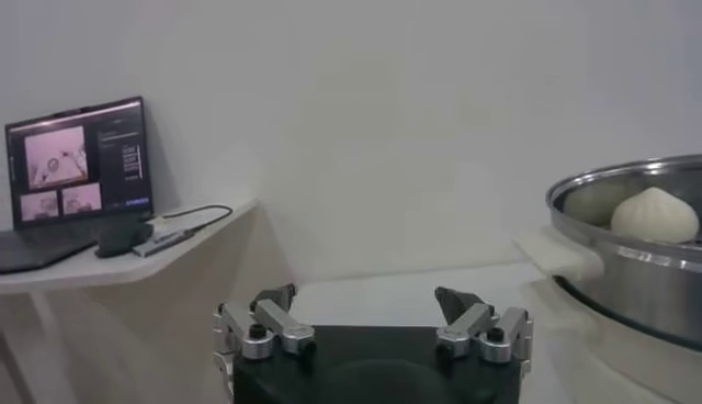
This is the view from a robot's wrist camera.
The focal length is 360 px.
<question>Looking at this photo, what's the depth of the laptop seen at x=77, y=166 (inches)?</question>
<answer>31.6 in</answer>
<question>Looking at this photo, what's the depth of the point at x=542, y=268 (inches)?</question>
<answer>11.6 in</answer>
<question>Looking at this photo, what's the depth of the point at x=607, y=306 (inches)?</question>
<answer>11.4 in</answer>
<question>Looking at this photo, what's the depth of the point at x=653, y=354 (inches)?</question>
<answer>10.5 in</answer>
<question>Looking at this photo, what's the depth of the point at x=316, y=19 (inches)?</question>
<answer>27.1 in</answer>
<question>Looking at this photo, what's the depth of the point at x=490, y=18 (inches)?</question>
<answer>24.9 in</answer>
